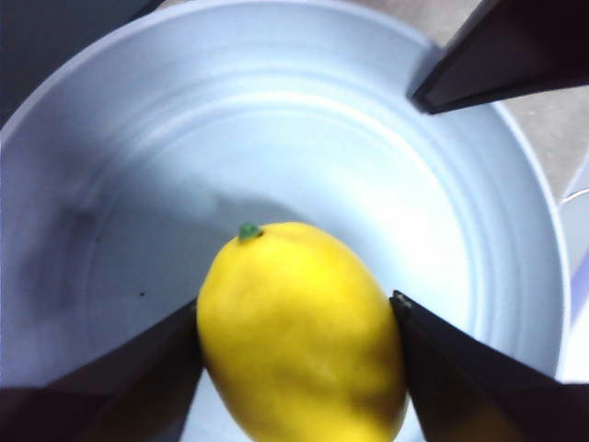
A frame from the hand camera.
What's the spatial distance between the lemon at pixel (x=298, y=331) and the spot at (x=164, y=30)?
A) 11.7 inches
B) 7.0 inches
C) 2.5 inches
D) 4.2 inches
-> D)
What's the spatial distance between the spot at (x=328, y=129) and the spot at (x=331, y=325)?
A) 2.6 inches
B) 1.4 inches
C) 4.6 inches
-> C)
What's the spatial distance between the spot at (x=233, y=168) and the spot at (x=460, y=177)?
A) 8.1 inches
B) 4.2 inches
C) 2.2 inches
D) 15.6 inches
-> B)
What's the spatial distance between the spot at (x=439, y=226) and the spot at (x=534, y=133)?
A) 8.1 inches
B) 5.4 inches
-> B)
